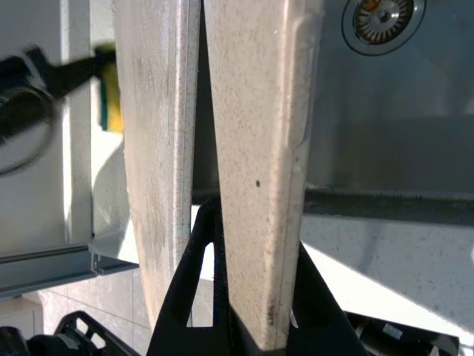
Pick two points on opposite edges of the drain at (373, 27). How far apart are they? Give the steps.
Physical size ≈ 10.4 cm
Opposite edges: (342, 27), (417, 27)
Size in the image = 417 − 342 = 75 px
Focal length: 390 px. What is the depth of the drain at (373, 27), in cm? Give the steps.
Distance from the camera = focal length × physical size ÷ size in the image = 390 × 10.4 ÷ 75 = 54.1 cm
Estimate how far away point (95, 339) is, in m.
0.664
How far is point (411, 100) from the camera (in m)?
0.524
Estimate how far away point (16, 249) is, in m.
0.649
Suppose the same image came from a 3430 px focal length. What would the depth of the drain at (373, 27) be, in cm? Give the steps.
Distance from the camera = focal length × physical size ÷ size in the image = 3430 × 10.4 ÷ 75 = 475.6 cm
